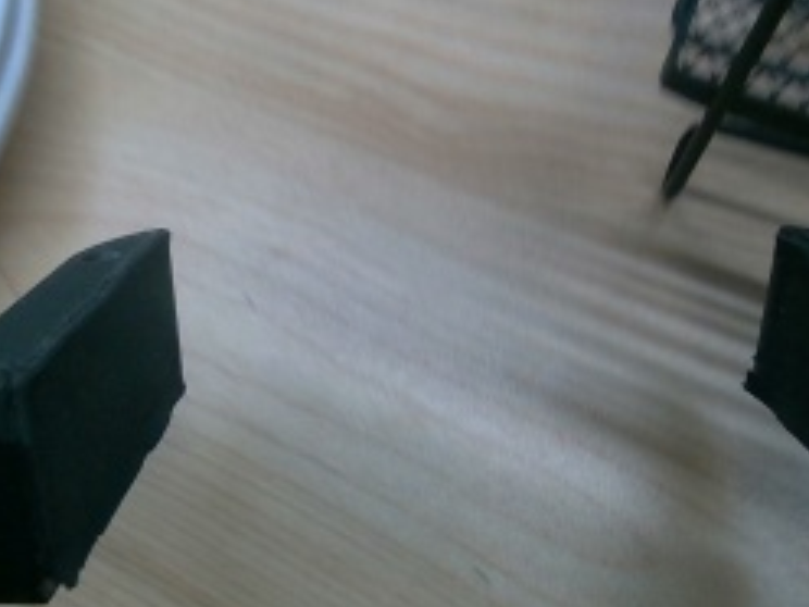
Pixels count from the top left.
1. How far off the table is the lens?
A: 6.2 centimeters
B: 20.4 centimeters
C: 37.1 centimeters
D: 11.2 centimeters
D
